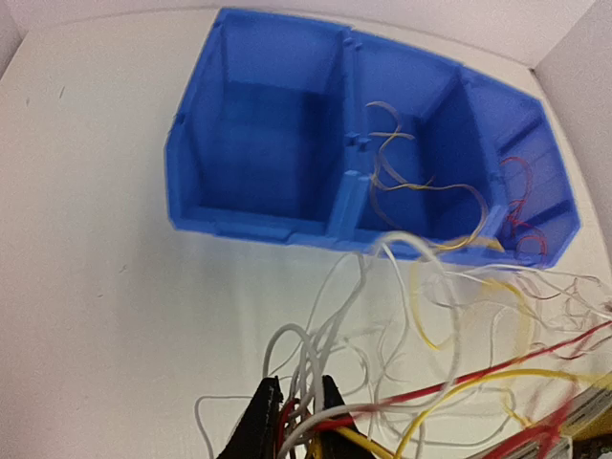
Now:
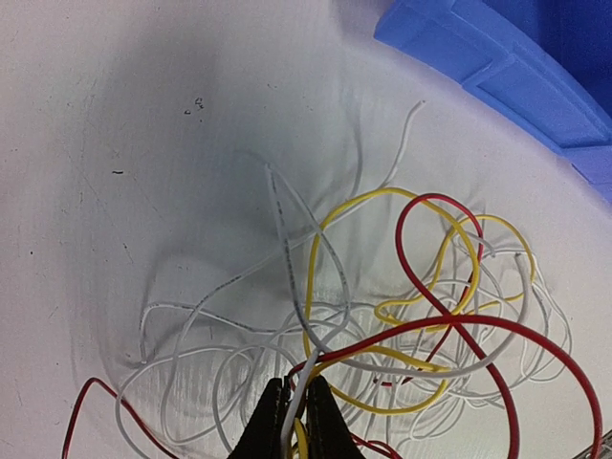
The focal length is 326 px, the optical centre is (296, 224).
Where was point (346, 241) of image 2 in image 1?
[185, 310]
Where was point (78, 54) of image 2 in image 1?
[77, 249]
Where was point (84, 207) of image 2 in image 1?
[88, 309]
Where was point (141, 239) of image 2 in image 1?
[110, 318]
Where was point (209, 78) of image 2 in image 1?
[126, 256]
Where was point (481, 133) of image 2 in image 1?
[250, 247]
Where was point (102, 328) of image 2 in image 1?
[97, 356]
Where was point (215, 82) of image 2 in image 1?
[129, 257]
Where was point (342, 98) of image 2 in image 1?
[176, 253]
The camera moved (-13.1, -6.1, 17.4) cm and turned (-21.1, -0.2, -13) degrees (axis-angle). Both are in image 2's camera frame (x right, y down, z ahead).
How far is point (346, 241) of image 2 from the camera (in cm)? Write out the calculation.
In image 1: (185, 310)
Lens distortion: too large to triangulate
Depth ≈ 13.0 cm
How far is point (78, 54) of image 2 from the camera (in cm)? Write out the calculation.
In image 1: (77, 249)
Lens distortion: too large to triangulate
Depth ≈ 10.2 cm
